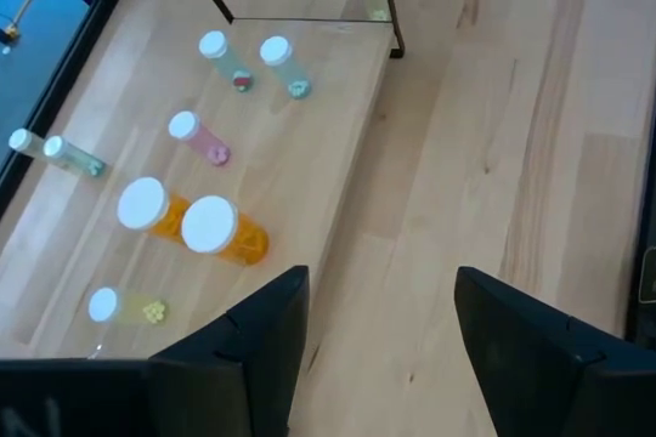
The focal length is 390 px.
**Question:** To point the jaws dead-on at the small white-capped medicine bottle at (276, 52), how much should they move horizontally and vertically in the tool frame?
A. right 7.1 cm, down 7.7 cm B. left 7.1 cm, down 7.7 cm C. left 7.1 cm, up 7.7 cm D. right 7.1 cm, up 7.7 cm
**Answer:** C

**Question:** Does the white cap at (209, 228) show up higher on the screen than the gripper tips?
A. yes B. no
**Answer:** A

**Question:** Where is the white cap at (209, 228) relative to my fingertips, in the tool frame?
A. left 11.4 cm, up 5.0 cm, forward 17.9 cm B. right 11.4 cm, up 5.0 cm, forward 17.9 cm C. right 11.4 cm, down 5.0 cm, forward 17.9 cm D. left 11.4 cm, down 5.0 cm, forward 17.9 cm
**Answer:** D

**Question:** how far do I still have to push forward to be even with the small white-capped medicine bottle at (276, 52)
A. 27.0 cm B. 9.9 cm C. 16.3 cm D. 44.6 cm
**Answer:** A

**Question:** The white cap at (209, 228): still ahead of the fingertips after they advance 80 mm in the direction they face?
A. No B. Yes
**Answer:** B

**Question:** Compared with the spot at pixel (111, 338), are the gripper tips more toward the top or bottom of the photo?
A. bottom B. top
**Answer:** B

